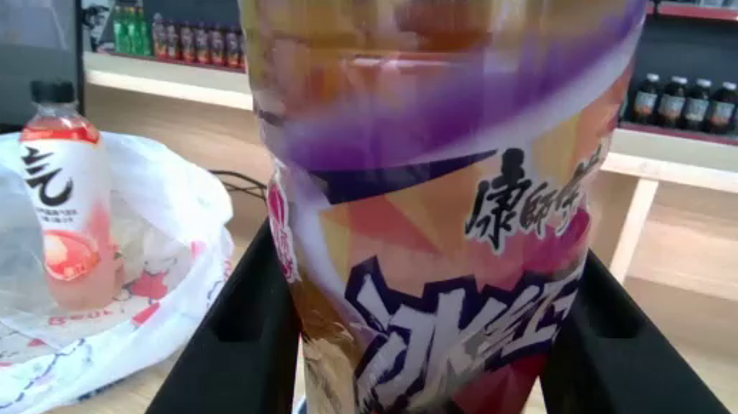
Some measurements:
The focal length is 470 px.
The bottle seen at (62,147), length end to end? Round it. Approx. 8 inches
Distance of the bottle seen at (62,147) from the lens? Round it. Approx. 15 inches
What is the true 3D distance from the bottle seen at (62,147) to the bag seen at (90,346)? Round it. Approx. 7 inches
